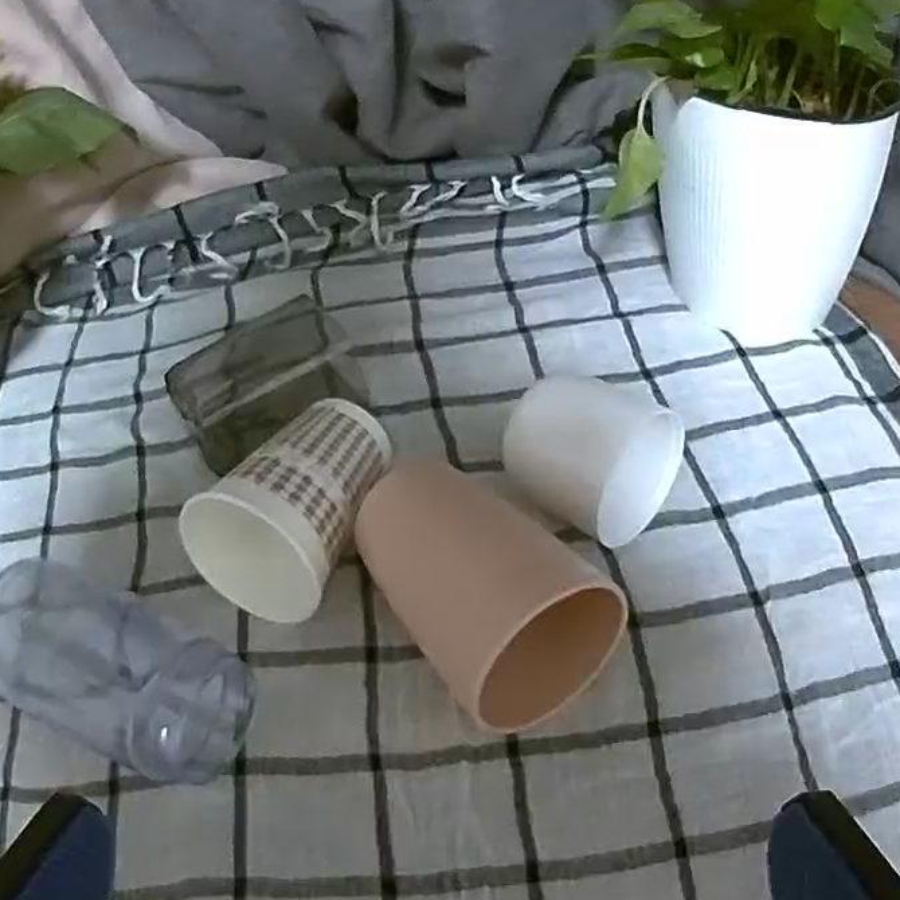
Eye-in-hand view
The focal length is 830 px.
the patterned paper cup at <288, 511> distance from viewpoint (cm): 34
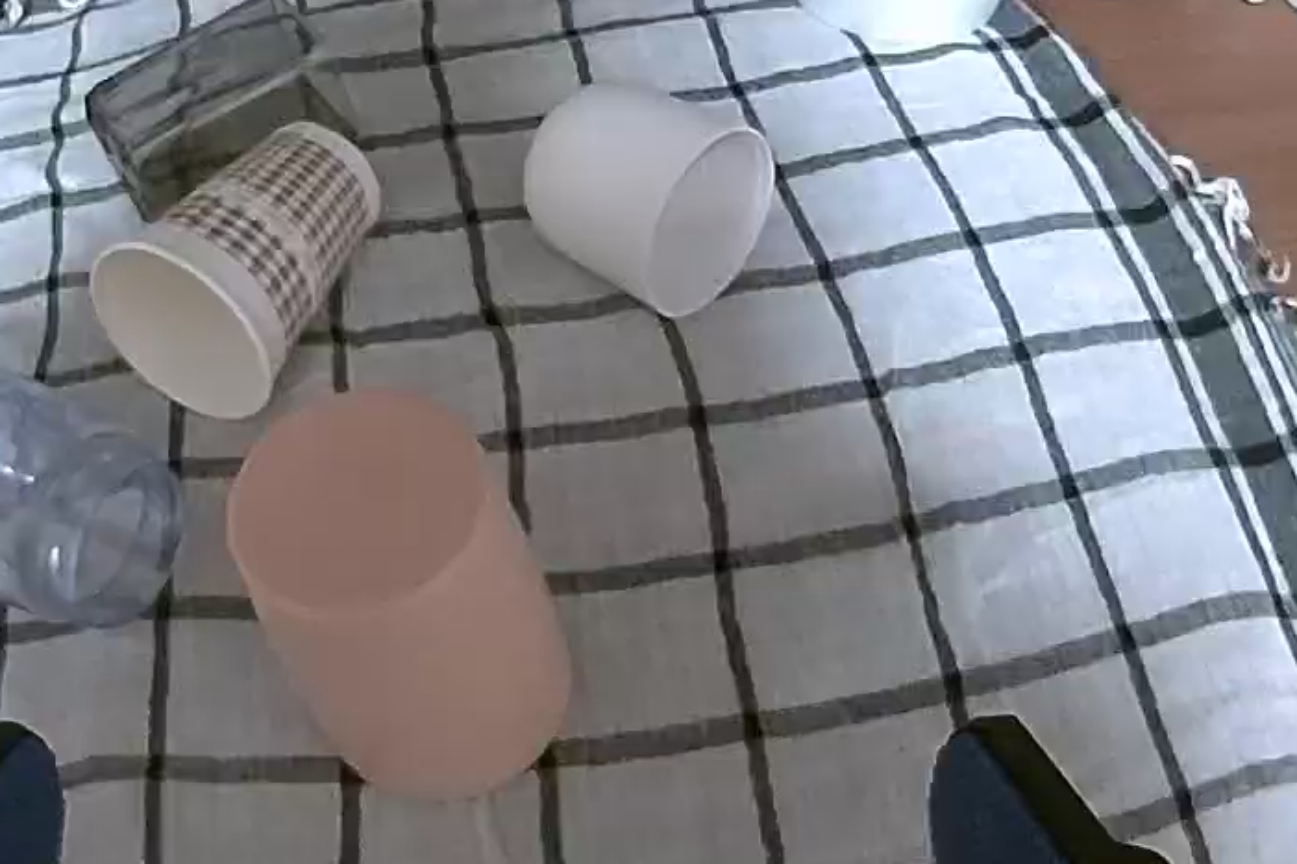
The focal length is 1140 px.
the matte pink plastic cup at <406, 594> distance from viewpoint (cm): 23
